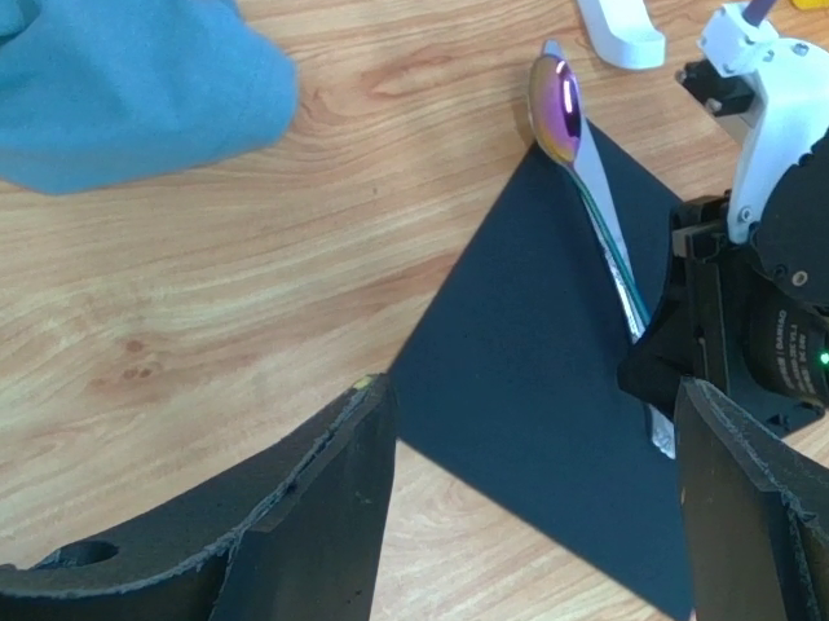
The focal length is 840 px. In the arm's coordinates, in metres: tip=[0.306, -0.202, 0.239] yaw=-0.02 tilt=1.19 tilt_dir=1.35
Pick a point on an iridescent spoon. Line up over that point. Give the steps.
Iridescent spoon: at (554, 87)
Going straight down, the gripper lands at: (281, 469)
Offset right in the image ≈ 0.104 m
Offset up in the image ≈ 0.184 m
Image right, in the arm's axes = (cos(yaw), sin(yaw)) = (cos(-0.02), sin(-0.02)) = (1.000, -0.020)
Image up, in the arm's axes = (-sin(yaw), cos(yaw)) = (0.020, 1.000)
Move = offset right × image right + offset up × image up = 0.104 × (1.000, -0.020) + 0.184 × (0.020, 1.000) = (0.108, 0.182) m
Goal = tip + move = (0.306, -0.202) + (0.108, 0.182) = (0.414, -0.020) m
Length of the move = √(0.108² + 0.182²) = 0.212 m
Lined up before the move (within 0.02 m)? 0.212 ≥ 0.02, so no
